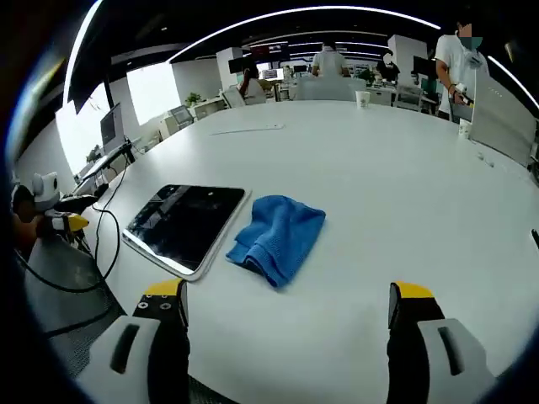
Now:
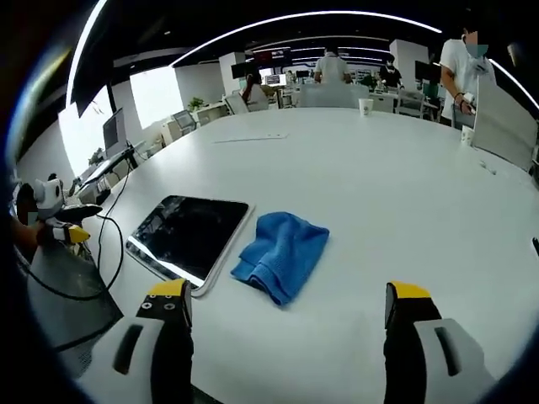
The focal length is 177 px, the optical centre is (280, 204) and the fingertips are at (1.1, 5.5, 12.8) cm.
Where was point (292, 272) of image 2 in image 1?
[288, 254]
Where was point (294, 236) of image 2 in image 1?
[289, 219]
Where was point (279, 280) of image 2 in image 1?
[274, 261]
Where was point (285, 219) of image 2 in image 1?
[281, 202]
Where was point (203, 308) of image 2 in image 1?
[198, 294]
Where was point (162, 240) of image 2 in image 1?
[158, 227]
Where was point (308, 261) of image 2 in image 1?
[305, 243]
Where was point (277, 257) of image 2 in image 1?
[273, 237]
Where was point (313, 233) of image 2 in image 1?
[309, 215]
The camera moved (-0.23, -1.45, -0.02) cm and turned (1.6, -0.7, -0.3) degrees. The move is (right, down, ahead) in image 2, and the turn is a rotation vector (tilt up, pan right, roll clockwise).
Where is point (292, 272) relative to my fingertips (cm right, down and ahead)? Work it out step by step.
Same point in image 1: (288, 254)
Lens distortion: too large to triangulate
Depth by eye ≈ 16.4 cm
Right of the camera ≈ 1.2 cm
Down from the camera ≈ 6.6 cm
From the fingertips = (right, down, depth) - fingertips = (1.2, 6.6, 16.4) - (1.1, 5.5, 12.8) = (0.1, 1.1, 3.6) cm
Between the fingers? no
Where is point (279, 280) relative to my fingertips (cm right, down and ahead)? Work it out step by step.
Same point in image 1: (274, 261)
Lens distortion: too large to triangulate
Depth by eye ≈ 15.1 cm
Right of the camera ≈ -0.1 cm
Down from the camera ≈ 6.9 cm
From the fingertips = (right, down, depth) - fingertips = (-0.1, 6.9, 15.1) - (1.1, 5.5, 12.8) = (-1.2, 1.4, 2.3) cm
Between the fingers? no
